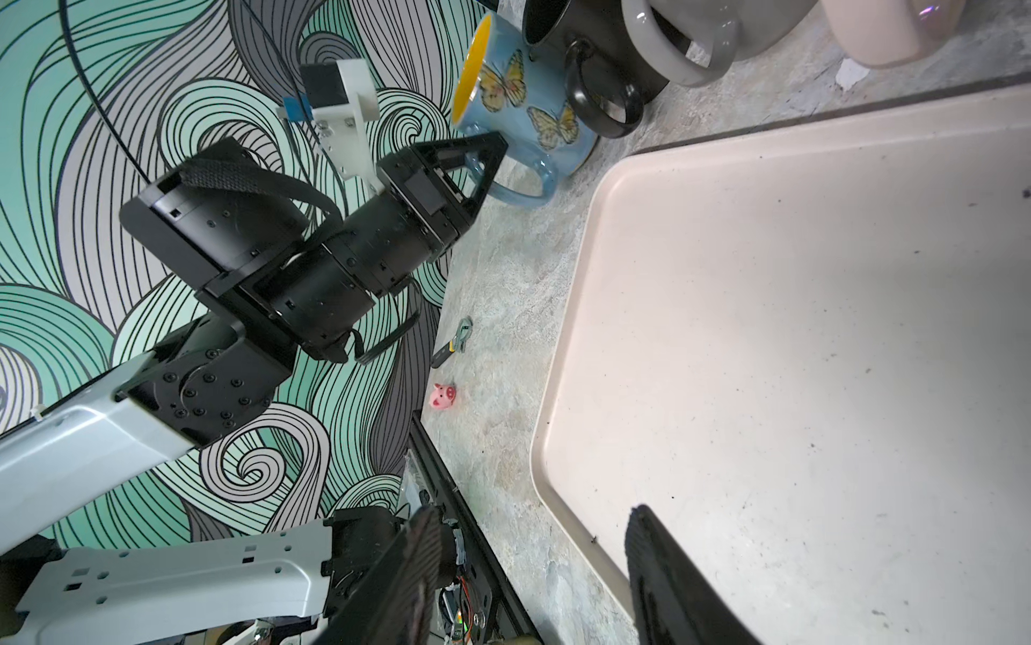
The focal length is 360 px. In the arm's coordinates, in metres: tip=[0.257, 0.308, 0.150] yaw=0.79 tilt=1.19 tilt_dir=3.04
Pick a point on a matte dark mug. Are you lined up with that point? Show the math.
Matte dark mug: at (574, 32)
Spot straight below the gripper: (785, 499)
Error right in the picture ≈ -0.032 m
Error up in the picture ≈ 0.260 m
Picture right, in the arm's axes = (cos(yaw), sin(yaw)) = (cos(0.79), sin(0.79)) = (0.704, 0.710)
Picture up, in the arm's axes = (-sin(yaw), cos(yaw)) = (-0.710, 0.704)
Move = error right * picture right + error up * picture up = -0.032 * (0.704, 0.710) + 0.260 * (-0.710, 0.704) = (-0.207, 0.160) m
New position = tip + move = (0.257, 0.308) + (-0.207, 0.160) = (0.050, 0.468) m
Distance to move = sqrt((-0.207)^2 + 0.160^2) = 0.262 m
Lined up (within 0.02 m)? 0.262 >= 0.02, so no
